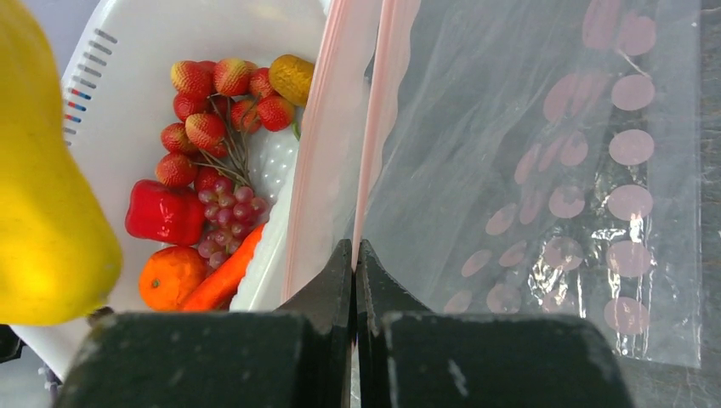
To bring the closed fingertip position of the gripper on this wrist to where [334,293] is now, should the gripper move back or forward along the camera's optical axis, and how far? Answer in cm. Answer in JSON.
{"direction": "back", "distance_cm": 5.9}

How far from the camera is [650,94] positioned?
27.8 cm

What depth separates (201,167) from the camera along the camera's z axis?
1.290 feet

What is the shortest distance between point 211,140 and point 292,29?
0.135 metres

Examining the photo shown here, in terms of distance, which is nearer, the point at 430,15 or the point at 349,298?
the point at 349,298

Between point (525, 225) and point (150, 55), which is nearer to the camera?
point (525, 225)

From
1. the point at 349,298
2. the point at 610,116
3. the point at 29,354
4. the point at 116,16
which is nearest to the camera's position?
the point at 349,298

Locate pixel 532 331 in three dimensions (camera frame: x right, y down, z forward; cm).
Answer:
(1.6, 1.1, 3.3)

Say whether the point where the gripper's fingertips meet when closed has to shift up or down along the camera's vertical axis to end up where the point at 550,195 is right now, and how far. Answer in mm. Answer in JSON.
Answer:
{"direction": "up", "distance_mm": 24}

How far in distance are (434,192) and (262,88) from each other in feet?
0.690

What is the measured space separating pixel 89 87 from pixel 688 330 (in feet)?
1.715

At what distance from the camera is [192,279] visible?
367 millimetres

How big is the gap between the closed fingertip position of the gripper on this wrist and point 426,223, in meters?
0.189

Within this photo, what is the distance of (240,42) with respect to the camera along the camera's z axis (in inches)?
15.29

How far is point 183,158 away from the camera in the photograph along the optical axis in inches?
14.89

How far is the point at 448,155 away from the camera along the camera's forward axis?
33.1 cm

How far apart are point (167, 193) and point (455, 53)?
31.3 cm

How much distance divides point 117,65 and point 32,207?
356mm

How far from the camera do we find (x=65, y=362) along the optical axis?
0.286 meters

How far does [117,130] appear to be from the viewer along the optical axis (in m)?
0.375

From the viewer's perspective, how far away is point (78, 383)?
0.030 metres

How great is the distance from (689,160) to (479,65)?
0.572 ft

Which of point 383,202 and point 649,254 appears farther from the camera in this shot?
point 383,202

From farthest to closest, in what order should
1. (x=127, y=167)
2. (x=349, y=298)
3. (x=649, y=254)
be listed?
1. (x=127, y=167)
2. (x=649, y=254)
3. (x=349, y=298)

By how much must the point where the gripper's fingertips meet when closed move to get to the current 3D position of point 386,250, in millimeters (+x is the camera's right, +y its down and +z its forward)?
(27, 24, 188)

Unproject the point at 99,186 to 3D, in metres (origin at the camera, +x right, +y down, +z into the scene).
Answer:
(-0.271, -0.020, 0.380)

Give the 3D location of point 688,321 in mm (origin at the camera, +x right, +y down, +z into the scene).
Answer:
(223, 79, 246)
